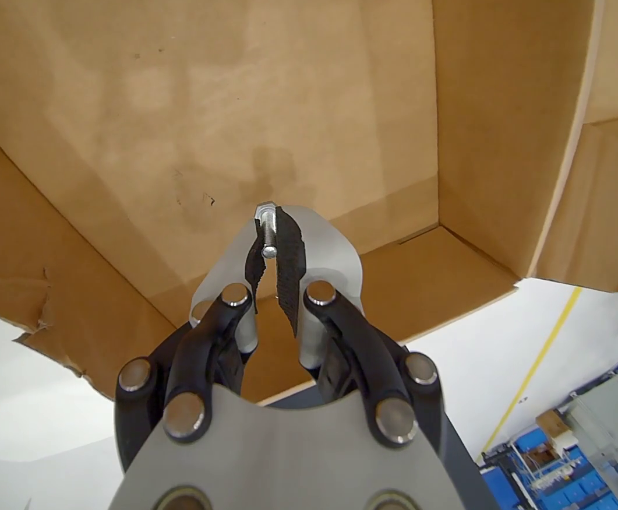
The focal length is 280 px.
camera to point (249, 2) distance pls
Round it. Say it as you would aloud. ten centimetres
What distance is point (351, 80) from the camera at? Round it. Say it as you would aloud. thirteen centimetres
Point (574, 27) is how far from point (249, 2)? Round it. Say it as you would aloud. twelve centimetres
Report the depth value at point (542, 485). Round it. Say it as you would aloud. four hundred eighty-nine centimetres
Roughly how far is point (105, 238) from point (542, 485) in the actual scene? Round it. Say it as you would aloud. seven hundred forty-four centimetres
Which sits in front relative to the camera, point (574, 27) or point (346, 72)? point (574, 27)
